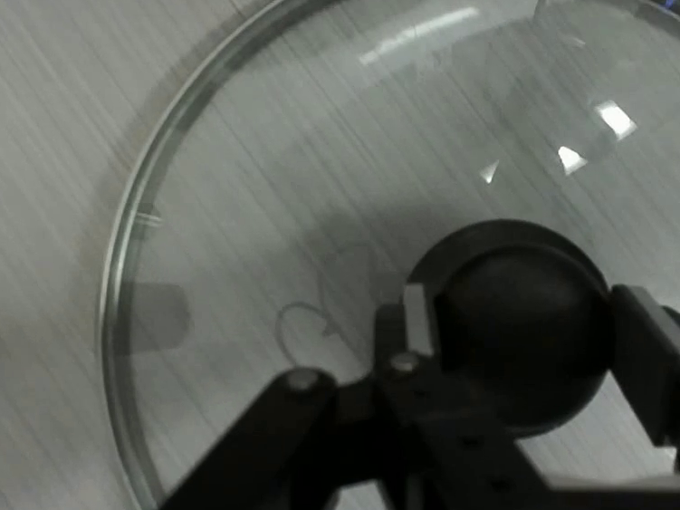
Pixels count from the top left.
distance from camera to pixel 8,183 (centimetres) = 23.3
measured distance pixel 580,235 to pixel 453,55 (centimetres) = 7.3
camera-to-pixel 550,146 distance (centimetres) = 21.4
pixel 580,235 camera depth (centimetres) = 21.2
camera-to-pixel 602,260 distance (centimetres) = 21.1
